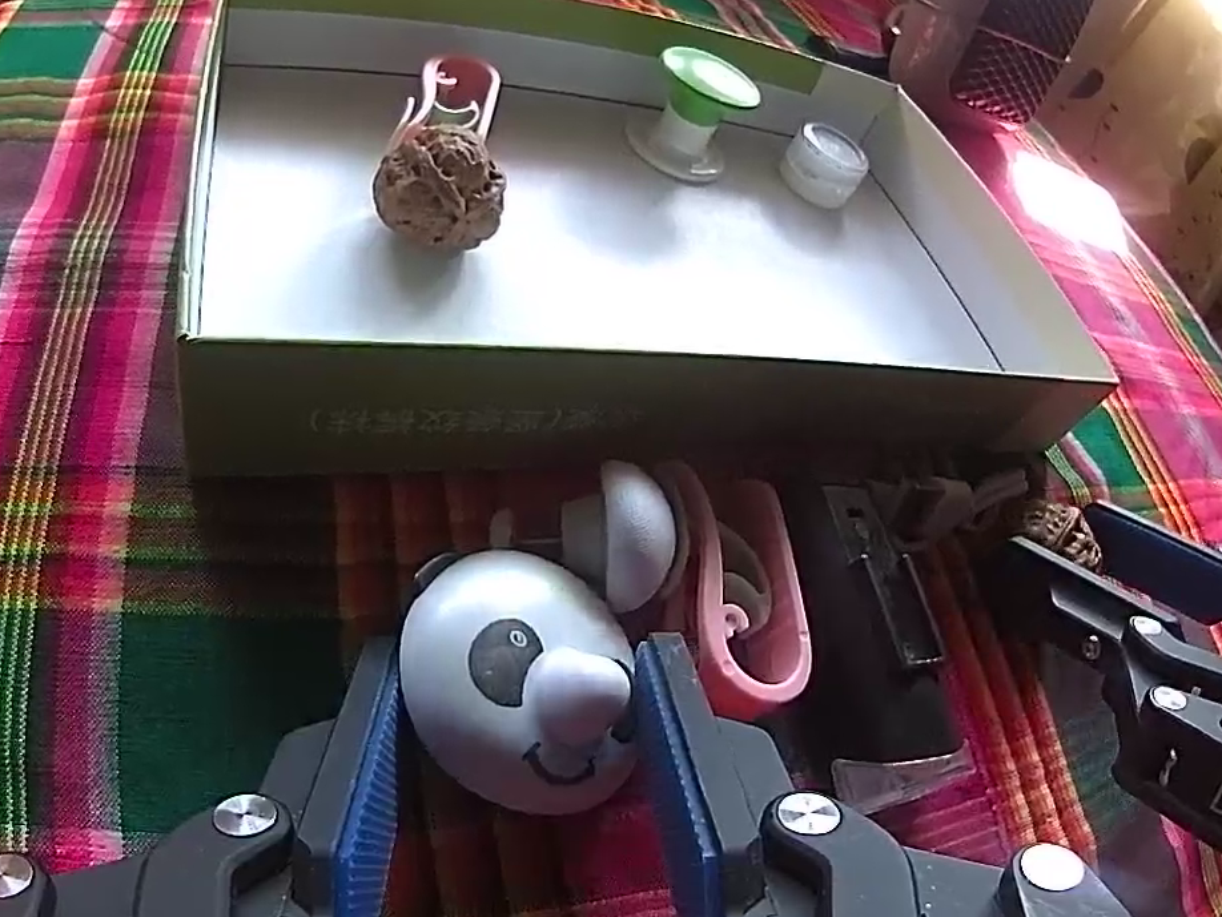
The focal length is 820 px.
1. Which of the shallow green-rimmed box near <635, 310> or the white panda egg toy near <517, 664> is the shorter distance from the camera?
the white panda egg toy
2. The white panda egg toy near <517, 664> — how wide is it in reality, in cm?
3.2 centimetres
